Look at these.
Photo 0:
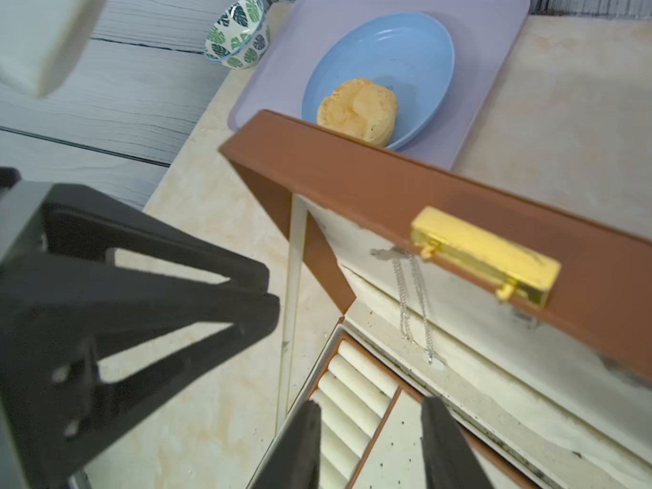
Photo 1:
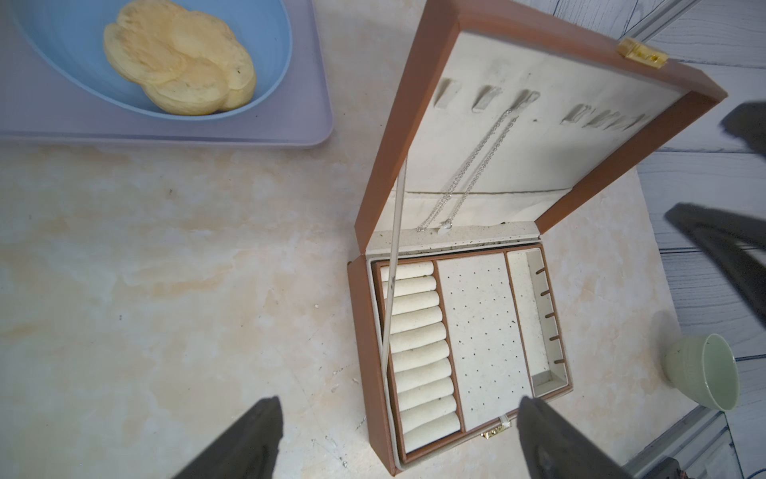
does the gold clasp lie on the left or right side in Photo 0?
right
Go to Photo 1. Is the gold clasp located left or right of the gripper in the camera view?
right
